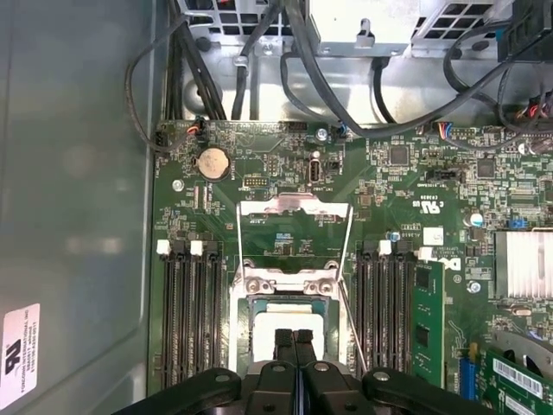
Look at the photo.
- distance camera the surface at [206, 363]
Answer in cm. A rough figure will do. Digits only.
= 22
- dist the board at [416, 181] to the surface at [297, 67]? Answer in cm. A rough figure will do. Digits only.
= 12
- The surface at [131, 233] to the surface at [457, 43], how far? Answer in cm. A rough figure will do. Digits only.
= 24
- the depth at the surface at [131, 233]? Answer in cm. A rough figure will do. Digits only.
= 20
